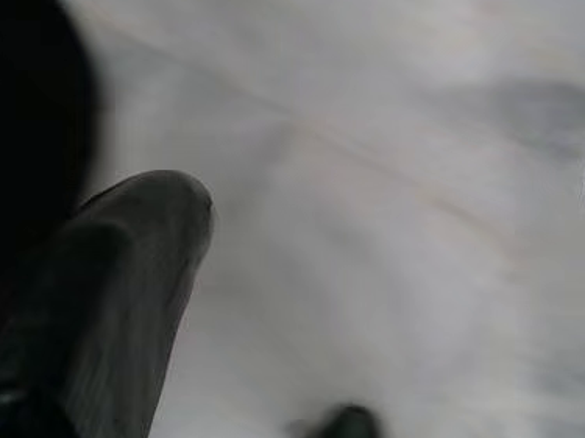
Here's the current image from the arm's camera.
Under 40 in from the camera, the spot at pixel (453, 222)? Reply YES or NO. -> YES
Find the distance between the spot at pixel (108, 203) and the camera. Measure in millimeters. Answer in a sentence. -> From the viewpoint of this photo, the spot at pixel (108, 203) is 83 mm away.
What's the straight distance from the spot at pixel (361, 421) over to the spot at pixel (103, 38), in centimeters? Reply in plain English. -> Straight-line distance, the spot at pixel (361, 421) to the spot at pixel (103, 38): 54.1 cm.
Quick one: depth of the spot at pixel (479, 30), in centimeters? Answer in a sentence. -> The estimated depth of the spot at pixel (479, 30) from the camera is 71.2 cm.
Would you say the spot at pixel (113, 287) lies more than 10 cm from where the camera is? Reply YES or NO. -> NO
